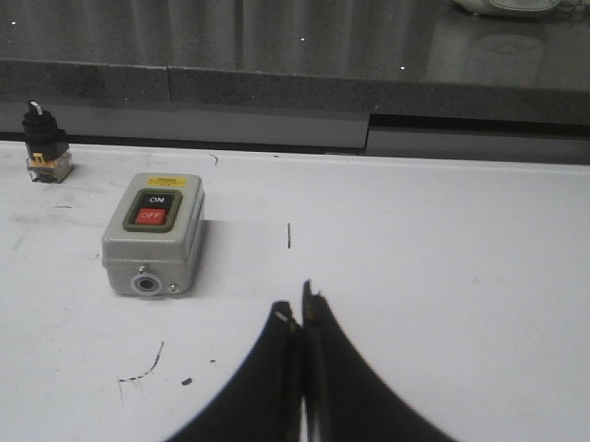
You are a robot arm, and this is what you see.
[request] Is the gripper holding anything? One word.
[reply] No
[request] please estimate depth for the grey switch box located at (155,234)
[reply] approximately 30.7 cm
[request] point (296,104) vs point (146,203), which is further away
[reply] point (296,104)
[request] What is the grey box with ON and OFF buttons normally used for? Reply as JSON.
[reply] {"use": "turning electrical equipment on and off"}
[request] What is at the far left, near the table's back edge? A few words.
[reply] Small black-topped switch component
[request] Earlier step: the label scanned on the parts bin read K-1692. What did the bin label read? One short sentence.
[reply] The bin label read K-1692.
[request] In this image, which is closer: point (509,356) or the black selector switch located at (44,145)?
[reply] point (509,356)
